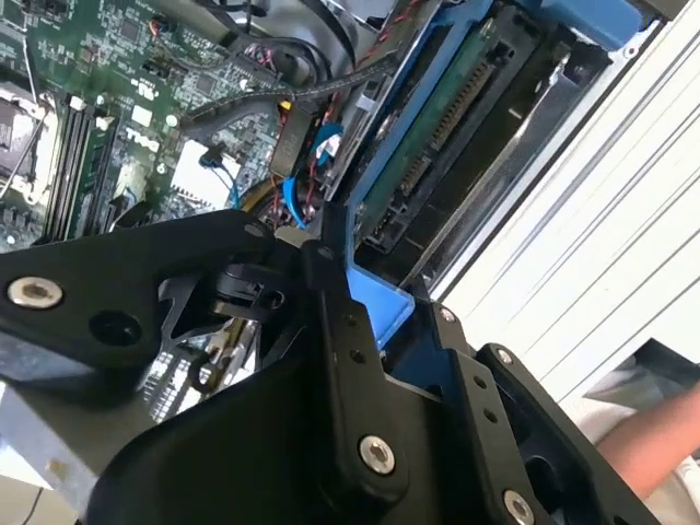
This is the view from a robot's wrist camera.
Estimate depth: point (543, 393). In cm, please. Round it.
Point (543, 393) sits about 11 cm away.
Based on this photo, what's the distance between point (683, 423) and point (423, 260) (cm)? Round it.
Around 61 cm.
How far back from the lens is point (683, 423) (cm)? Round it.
The camera is 59 cm from point (683, 423).
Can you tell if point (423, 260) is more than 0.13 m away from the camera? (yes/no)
Yes
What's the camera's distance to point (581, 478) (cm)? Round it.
Close to 9 cm.
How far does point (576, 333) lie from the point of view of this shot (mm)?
It's 428 mm away.
